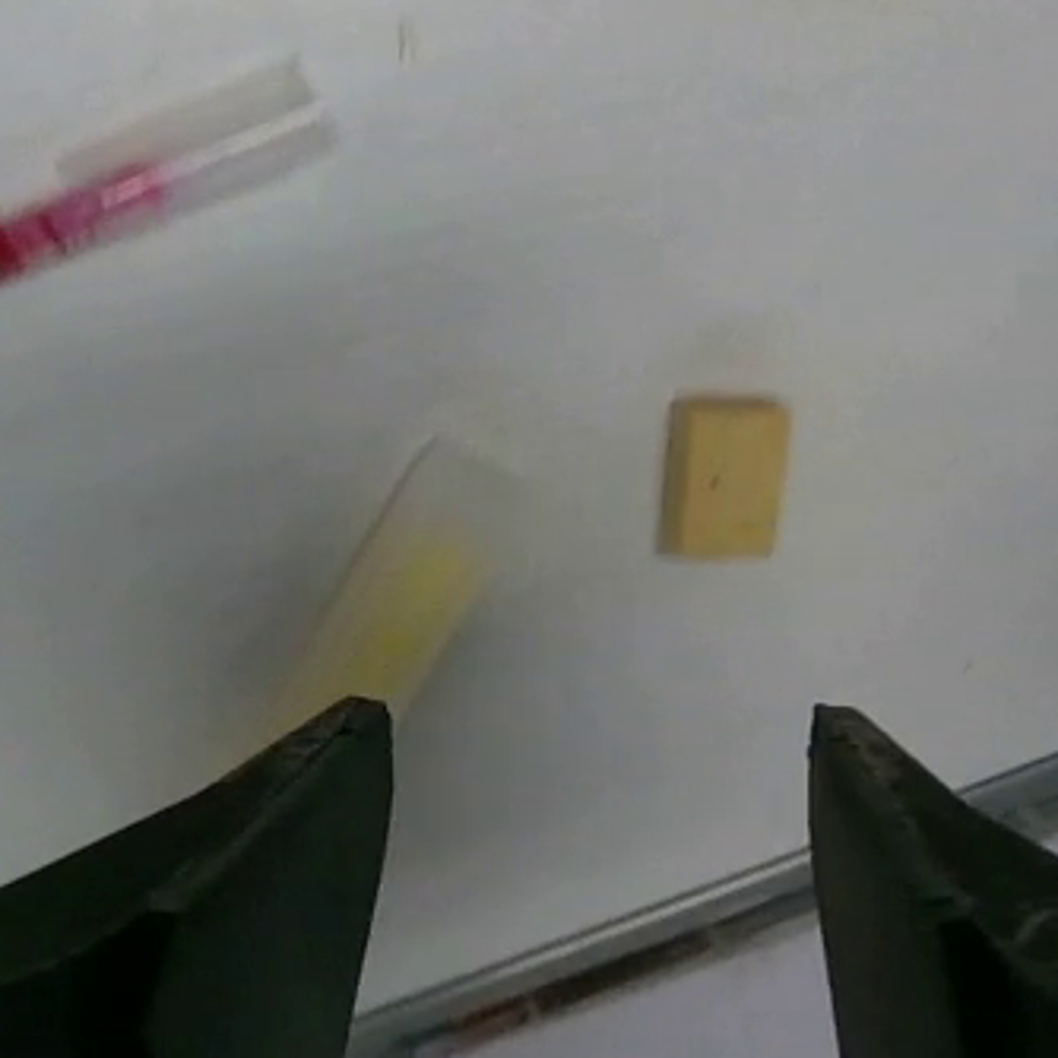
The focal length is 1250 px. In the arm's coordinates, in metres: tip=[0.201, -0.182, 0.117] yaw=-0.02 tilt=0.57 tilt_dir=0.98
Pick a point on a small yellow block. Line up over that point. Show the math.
Small yellow block: pixel (730, 438)
Going straight down, the gripper lands at: (430, 465)
Offset right in the image ≈ 0.060 m
Offset up in the image ≈ 0.002 m
Image right, in the arm's axes = (cos(yaw), sin(yaw)) = (cos(-0.02), sin(-0.02)) = (1.000, -0.020)
Image up, in the arm's axes = (-sin(yaw), cos(yaw)) = (0.020, 1.000)
Move = offset right * image right + offset up * image up = 0.060 * (1.000, -0.020) + 0.002 * (0.020, 1.000) = (0.060, 0.001) m
Target = tip + move = (0.201, -0.182) + (0.060, 0.001) = (0.261, -0.181) m
Distance to move = sqrt(0.060^2 + 0.001^2) = 0.060 m
Lined up before moving (within 0.02 m)? 0.060 >= 0.02, so no
